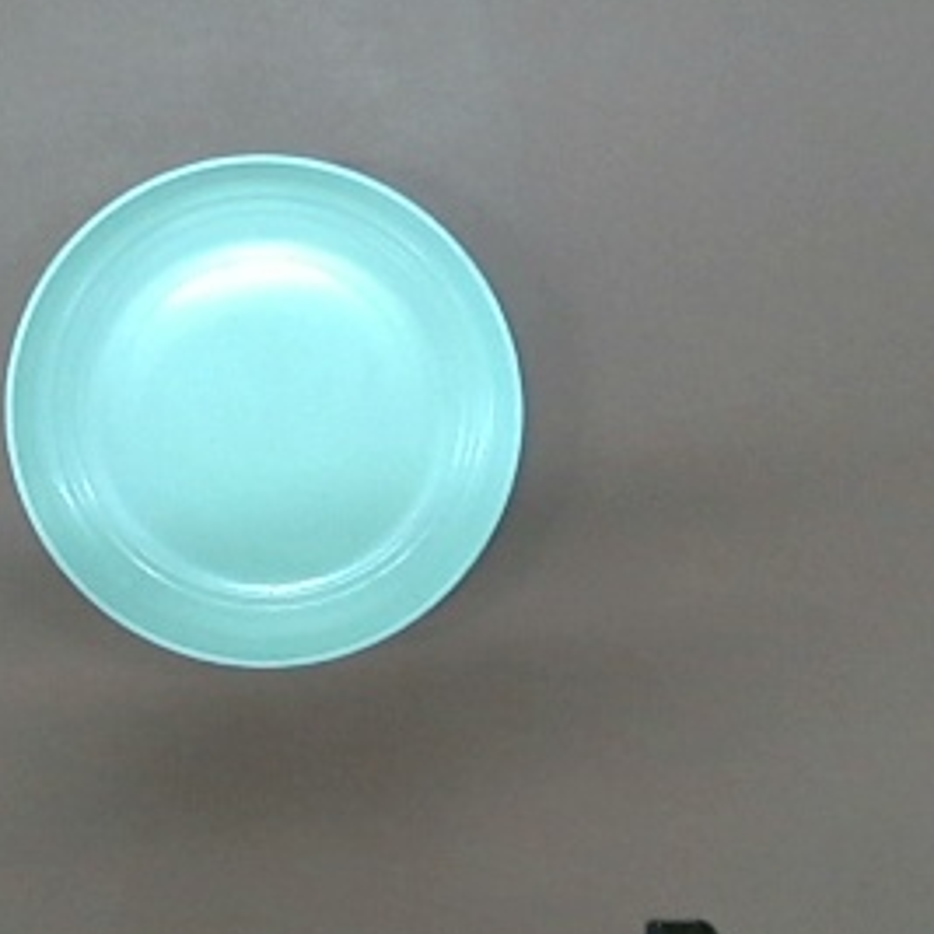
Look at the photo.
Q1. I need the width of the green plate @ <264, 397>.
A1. 19.6 cm

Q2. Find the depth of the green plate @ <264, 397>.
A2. 53.4 cm

